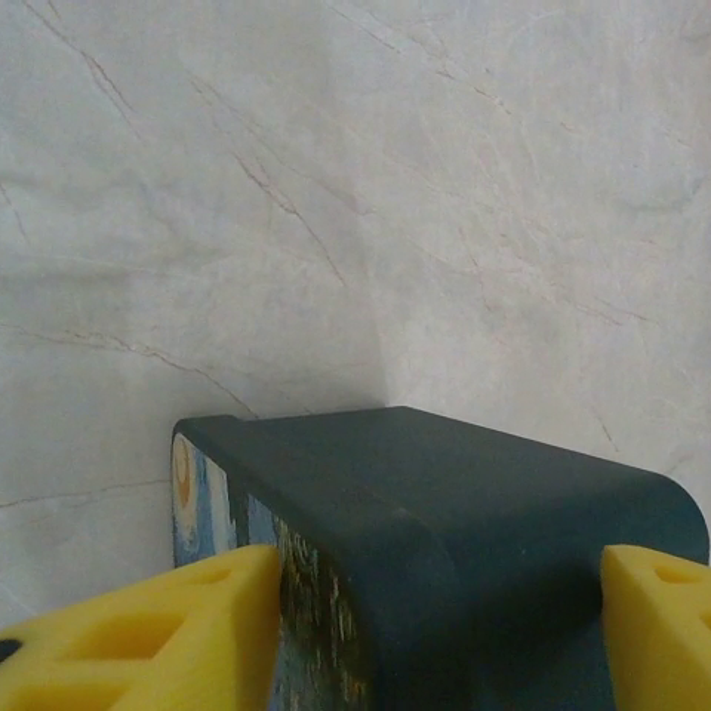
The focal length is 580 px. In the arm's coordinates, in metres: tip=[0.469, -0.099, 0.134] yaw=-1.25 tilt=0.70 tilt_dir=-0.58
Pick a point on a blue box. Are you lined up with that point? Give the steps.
Blue box: at (459, 505)
Going straight down, the gripper lands at: (440, 577)
Gap right in the picture ≈ 0.007 m
Gap up in the picture ≈ 0.009 m
Picture right, in the arm's axes = (cos(yaw), sin(yaw)) = (cos(-1.25), sin(-1.25)) = (0.315, -0.949)
Picture up, in the arm's axes = (-sin(yaw), cos(yaw)) = (0.949, 0.315)
Move = gap right · picture right + gap up · picture up = 0.007 · (0.315, -0.949) + 0.009 · (0.949, 0.315) = (0.011, -0.004) m
Goal = tip + move = (0.469, -0.099) + (0.011, -0.004) = (0.480, -0.103) m
Length of the move = √(0.011² + (-0.004)²) = 0.012 m
Lined up (within 0.02 m)? 0.012 < 0.02, so yes
